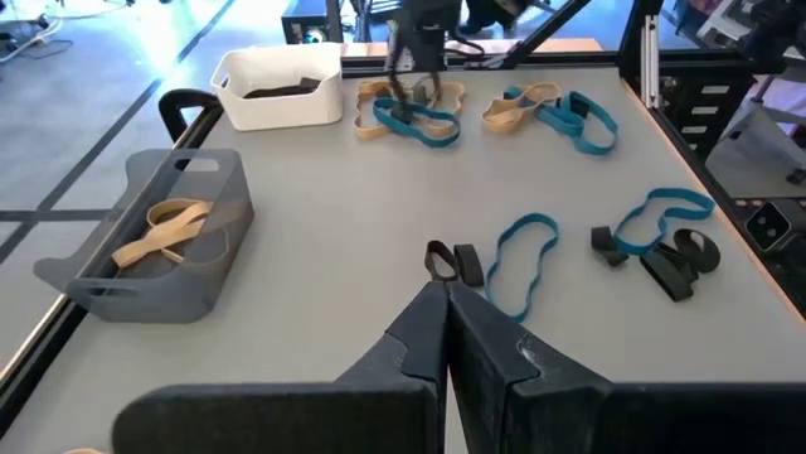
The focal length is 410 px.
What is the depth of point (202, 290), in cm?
39.2
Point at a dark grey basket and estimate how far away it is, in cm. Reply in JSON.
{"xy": [155, 291], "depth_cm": 36.3}
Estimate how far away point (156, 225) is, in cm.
49.0
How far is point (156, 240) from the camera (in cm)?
45.3
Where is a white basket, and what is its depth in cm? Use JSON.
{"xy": [256, 68], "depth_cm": 71.8}
